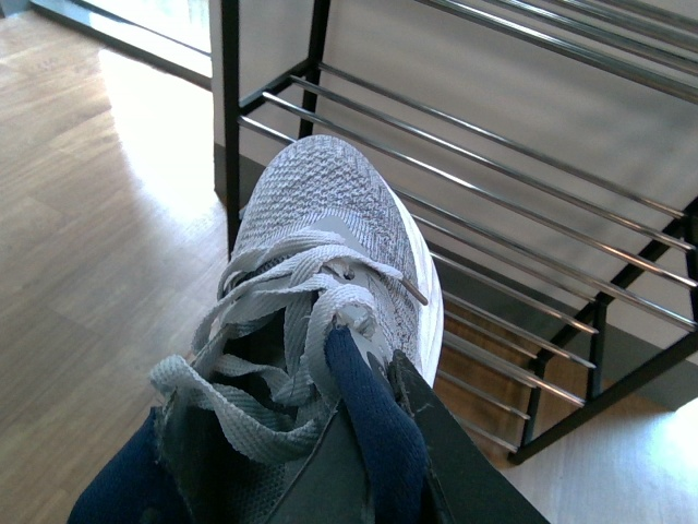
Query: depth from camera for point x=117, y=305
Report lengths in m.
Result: Approximately 0.755 meters.
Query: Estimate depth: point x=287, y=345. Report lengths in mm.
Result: About 107 millimeters.
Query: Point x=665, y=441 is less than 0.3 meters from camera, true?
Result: no
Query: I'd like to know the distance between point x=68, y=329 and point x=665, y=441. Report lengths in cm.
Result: 103.4 centimeters or so.
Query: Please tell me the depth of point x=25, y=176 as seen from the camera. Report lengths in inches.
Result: Estimated at 36.5 inches.
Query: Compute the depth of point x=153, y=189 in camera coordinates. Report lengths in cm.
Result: Maybe 96.2 centimeters.
